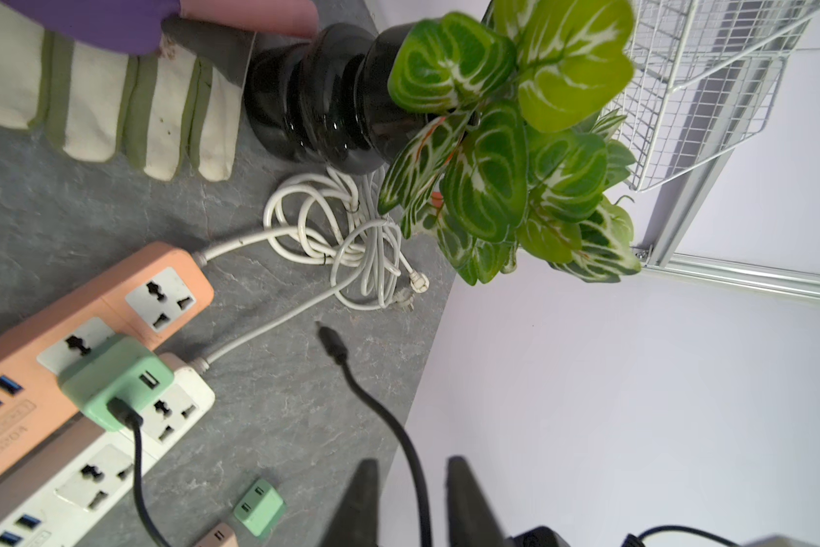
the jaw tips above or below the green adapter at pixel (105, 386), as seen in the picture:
below
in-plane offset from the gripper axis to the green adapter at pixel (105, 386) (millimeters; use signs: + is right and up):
[-162, -35]
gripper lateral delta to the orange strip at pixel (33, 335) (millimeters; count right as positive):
-209
